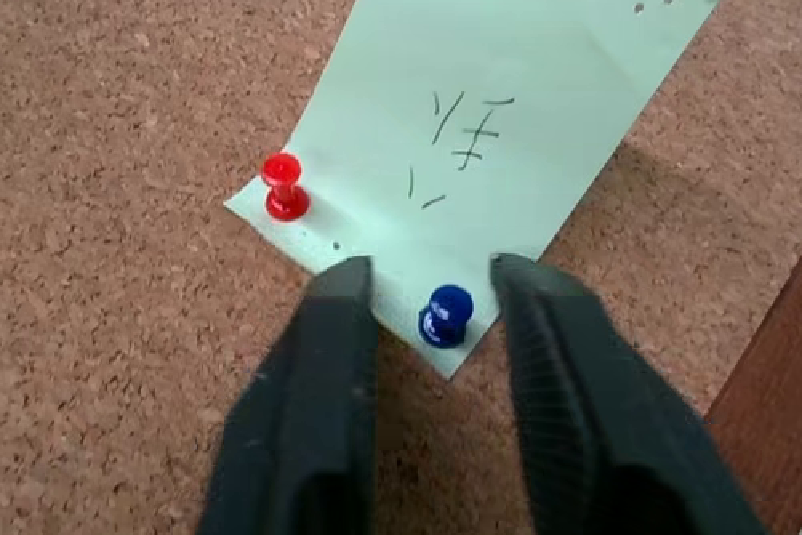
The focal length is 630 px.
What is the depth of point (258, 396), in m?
0.07
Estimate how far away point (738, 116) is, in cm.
13.9
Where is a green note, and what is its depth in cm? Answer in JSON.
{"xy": [517, 23], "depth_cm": 10.1}
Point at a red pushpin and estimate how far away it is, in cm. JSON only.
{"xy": [287, 204], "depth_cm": 11.3}
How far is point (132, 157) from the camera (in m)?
0.12
